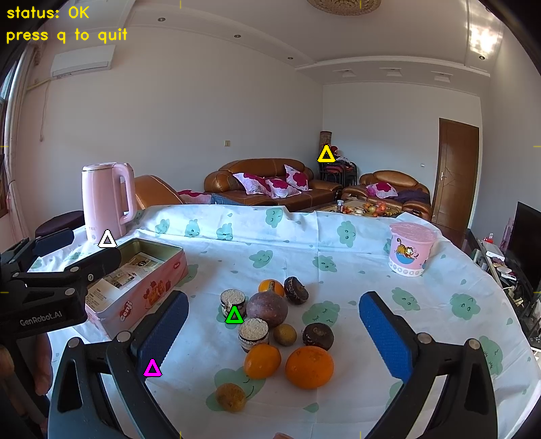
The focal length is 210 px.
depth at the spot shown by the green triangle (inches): 10
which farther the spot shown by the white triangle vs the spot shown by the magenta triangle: spot shown by the white triangle
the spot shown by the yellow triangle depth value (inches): 151
